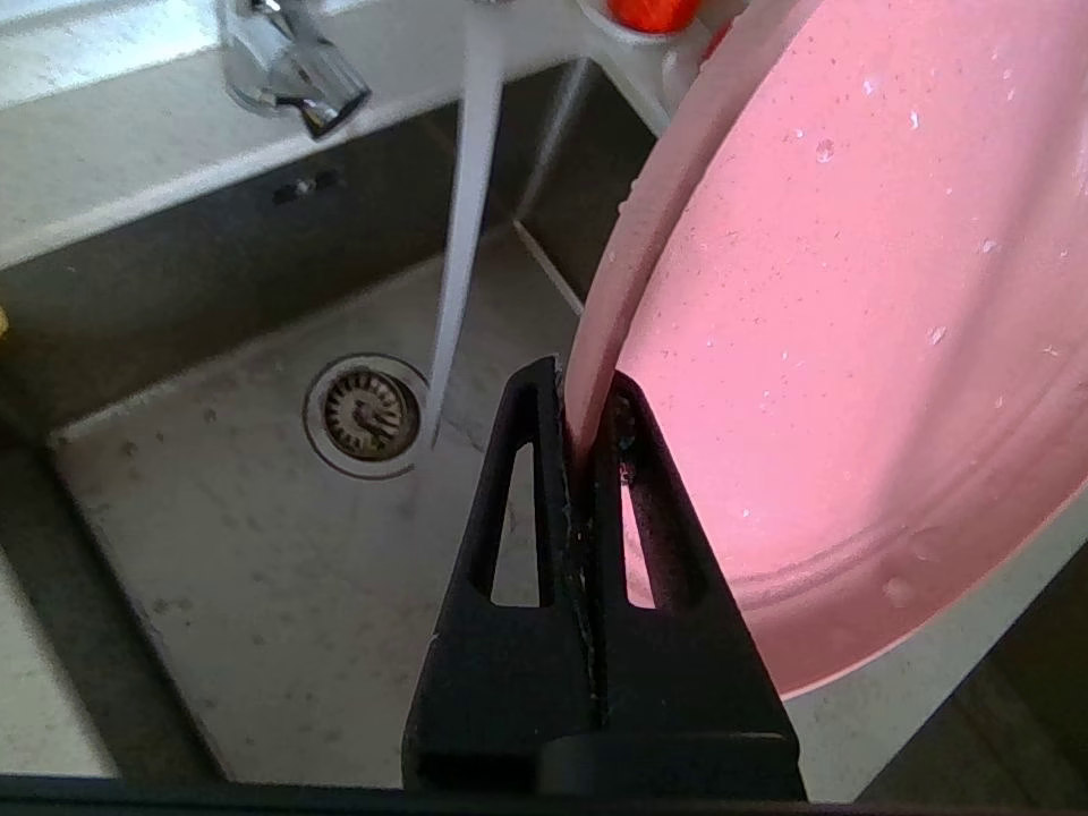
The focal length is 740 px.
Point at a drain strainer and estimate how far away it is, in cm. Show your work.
Location: (366, 392)
Edge pixels: (350, 474), (373, 355)
Size in the image = sqrt((373 - 350)**2 + (474 - 355)**2) = 121 px
True size ~ 10.4 cm
Depth = focal length * true size / size in the image = 740 * 10.4 / 121 = 63.6 cm
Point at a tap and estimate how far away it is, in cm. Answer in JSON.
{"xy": [290, 71], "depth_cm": 36.7}
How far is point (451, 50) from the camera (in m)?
0.473
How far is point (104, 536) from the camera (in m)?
0.535
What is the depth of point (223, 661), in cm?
53.9
